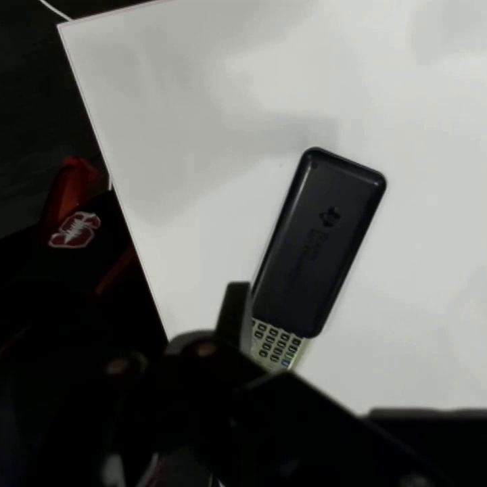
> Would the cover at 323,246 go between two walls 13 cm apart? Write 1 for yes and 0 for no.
1
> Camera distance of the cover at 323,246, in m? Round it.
Estimated at 0.49 m.
